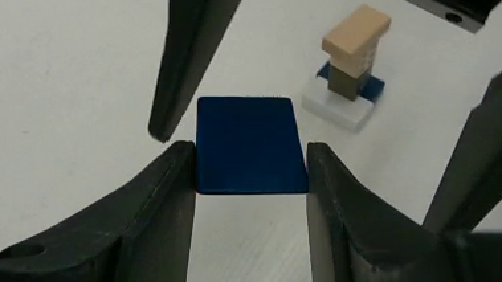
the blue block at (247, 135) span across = 3.0 centimetres
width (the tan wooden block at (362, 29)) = 3.2 centimetres
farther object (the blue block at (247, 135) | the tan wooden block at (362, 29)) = the tan wooden block
